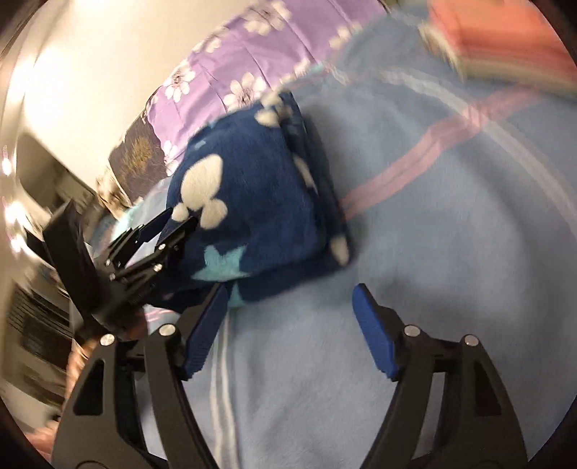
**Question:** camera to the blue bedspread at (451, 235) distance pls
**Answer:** Approx. 11.8 cm.

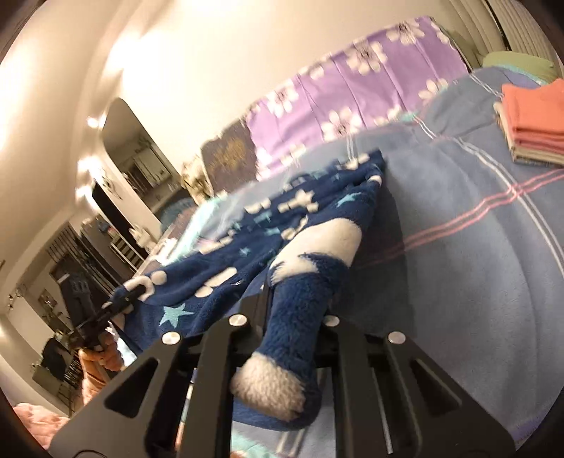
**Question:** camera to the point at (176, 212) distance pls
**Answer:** Approx. 148.2 cm.

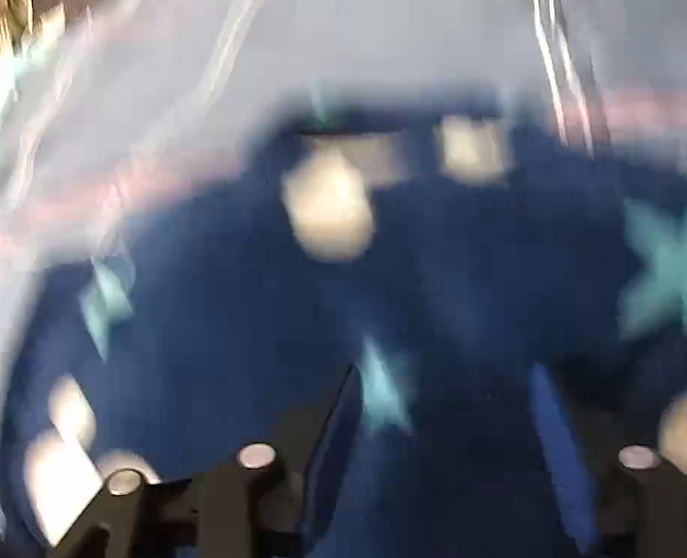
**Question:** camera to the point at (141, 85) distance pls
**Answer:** Approx. 43.4 cm.

